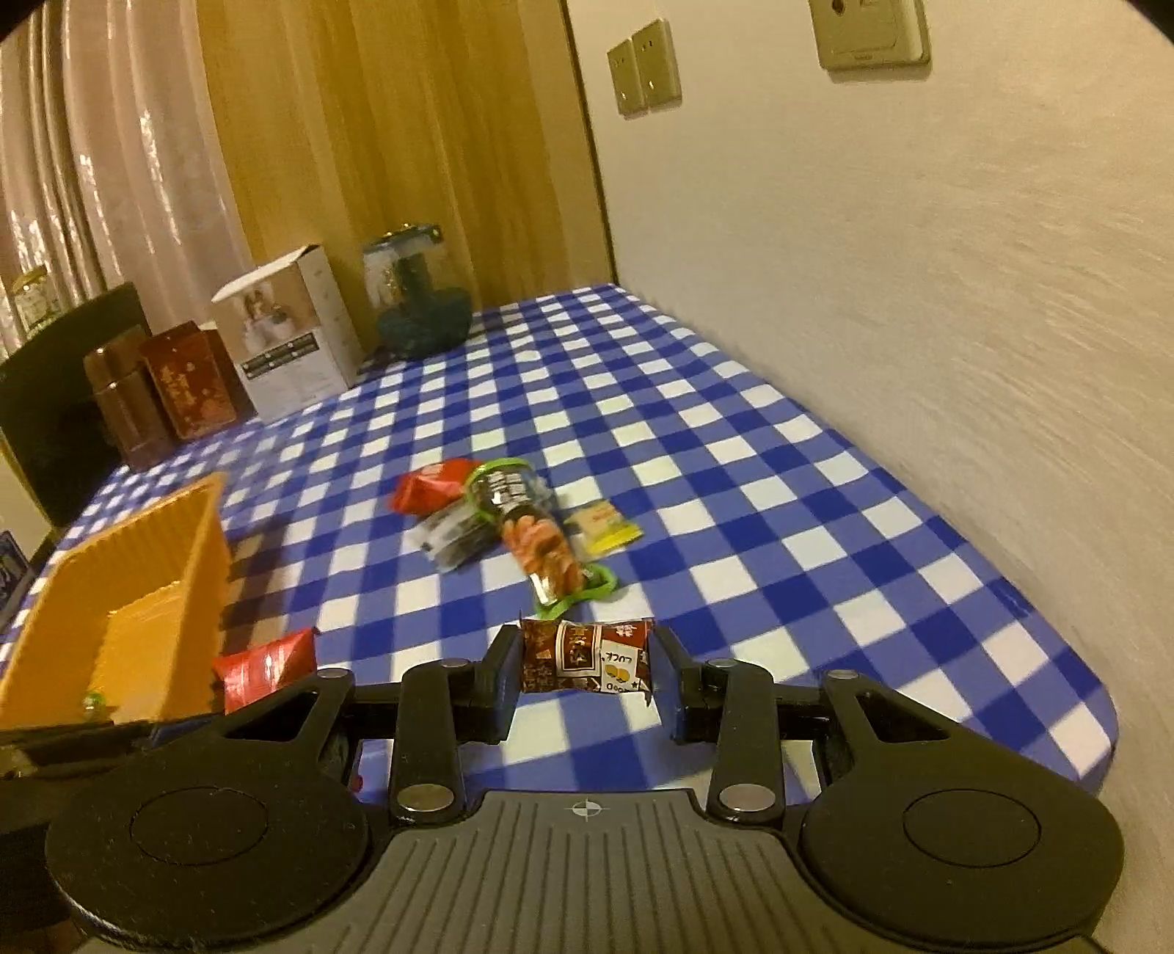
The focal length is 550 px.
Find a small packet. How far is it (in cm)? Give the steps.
Position in the image: (593, 657)
Opposite edges: (586, 623), (586, 690)
Size in the image = 690 - 623 = 67 px
Physical size: about 1.7 cm
Distance from the camera = focal length * physical size / size in the image = 550 * 1.7 / 67 = 14.0 cm
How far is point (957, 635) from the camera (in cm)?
21.1
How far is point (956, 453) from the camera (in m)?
0.251
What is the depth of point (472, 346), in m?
0.664
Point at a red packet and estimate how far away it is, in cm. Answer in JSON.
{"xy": [258, 671], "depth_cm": 16.4}
